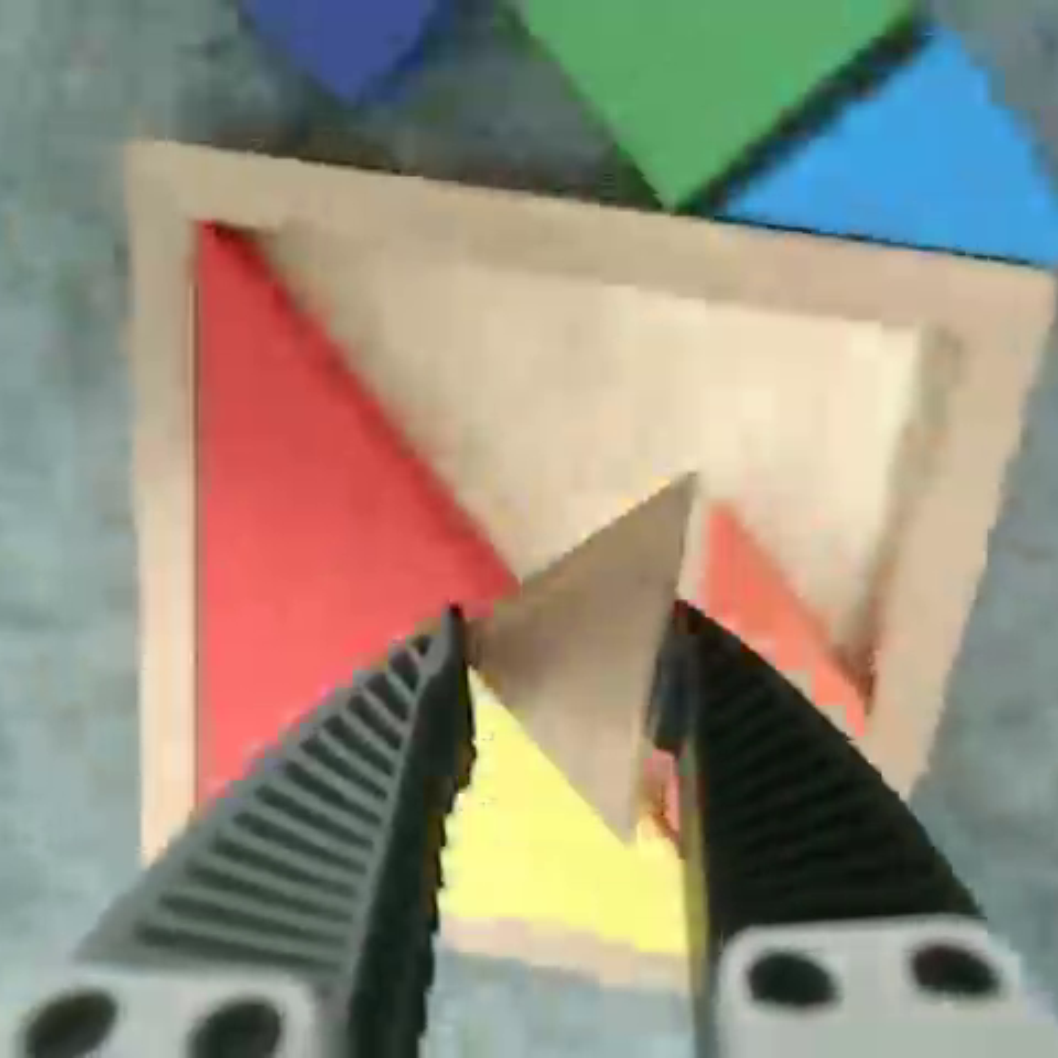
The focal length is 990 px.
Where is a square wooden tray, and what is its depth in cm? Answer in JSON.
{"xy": [157, 444], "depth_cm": 14.6}
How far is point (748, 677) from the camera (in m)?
0.114
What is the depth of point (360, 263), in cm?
13.8
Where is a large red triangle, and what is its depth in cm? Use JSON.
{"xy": [316, 530], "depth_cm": 14.6}
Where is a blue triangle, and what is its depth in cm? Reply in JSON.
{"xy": [911, 164], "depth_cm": 12.0}
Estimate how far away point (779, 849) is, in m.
0.090
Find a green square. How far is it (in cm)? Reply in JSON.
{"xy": [697, 65], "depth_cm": 11.9}
